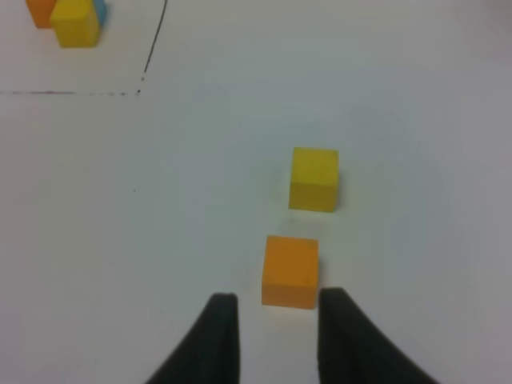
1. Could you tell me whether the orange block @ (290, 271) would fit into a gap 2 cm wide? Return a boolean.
false
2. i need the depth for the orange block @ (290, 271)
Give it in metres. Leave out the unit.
0.362
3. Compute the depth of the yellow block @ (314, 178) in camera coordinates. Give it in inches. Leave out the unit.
16.3
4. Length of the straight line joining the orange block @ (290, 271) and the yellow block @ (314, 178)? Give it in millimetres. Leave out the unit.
90
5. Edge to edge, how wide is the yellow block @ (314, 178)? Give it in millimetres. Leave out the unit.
41
